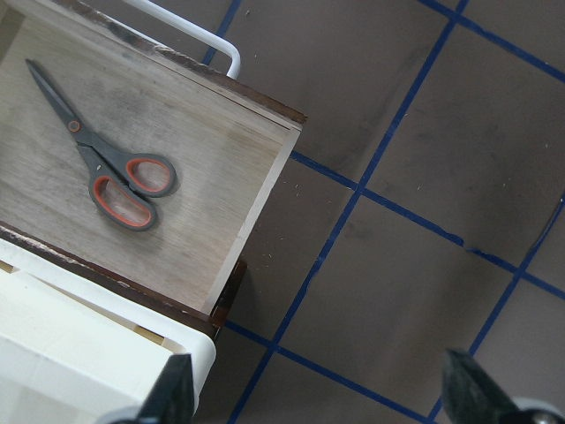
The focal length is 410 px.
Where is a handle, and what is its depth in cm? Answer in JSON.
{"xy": [115, 199], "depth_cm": 40.0}
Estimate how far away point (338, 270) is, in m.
0.535
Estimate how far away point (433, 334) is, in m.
0.544
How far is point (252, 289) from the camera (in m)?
0.539
